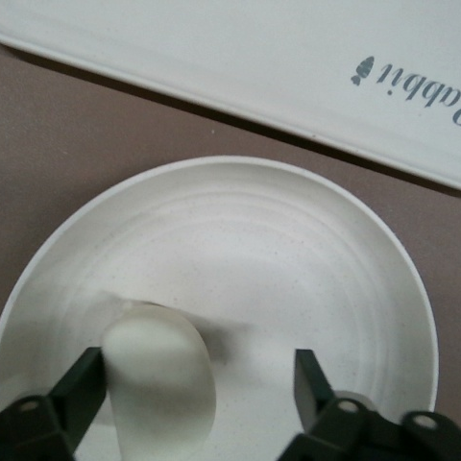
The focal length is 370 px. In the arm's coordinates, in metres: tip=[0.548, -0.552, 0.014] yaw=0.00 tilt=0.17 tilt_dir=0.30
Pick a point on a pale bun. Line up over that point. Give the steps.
Pale bun: at (157, 385)
Spot straight below the gripper: (199, 375)
Error right in the image ≈ -0.017 m
Error up in the image ≈ 0.007 m (as if seen from straight overhead; perspective puts the point's pixel below the landing spot)
Image right, in the arm's axes = (cos(yaw), sin(yaw)) = (cos(0.00), sin(0.00)) = (1.000, 0.000)
Image up, in the arm's axes = (-sin(yaw), cos(yaw)) = (0.000, 1.000)
Move = error right × image right + error up × image up = -0.017 × (1.000, 0.000) + 0.007 × (0.000, 1.000) = (-0.017, 0.007) m
Goal = tip + move = (0.548, -0.552) + (-0.017, 0.007) = (0.531, -0.545) m
Distance to move = √((-0.017)² + 0.007²) = 0.018 m
Lined up to begin with (within 0.02 m)? 0.018 < 0.02, so yes
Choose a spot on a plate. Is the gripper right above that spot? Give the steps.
Plate: at (297, 250)
Spot straight below the gripper: (199, 375)
Error right in the image ≈ 0.049 m
Error up in the image ≈ 0.054 m
Image right, in the arm's axes = (cos(yaw), sin(yaw)) = (cos(0.00), sin(0.00)) = (1.000, 0.000)
Image up, in the arm's axes = (-sin(yaw), cos(yaw)) = (0.000, 1.000)
Move = error right × image right + error up × image up = 0.049 × (1.000, 0.000) + 0.054 × (0.000, 1.000) = (0.049, 0.054) m
Goal = tip + move = (0.548, -0.552) + (0.049, 0.054) = (0.597, -0.498) m
Distance to move = √(0.049² + 0.054²) = 0.073 m
Lined up (within 0.02 m)? 0.073 ≥ 0.02, so no
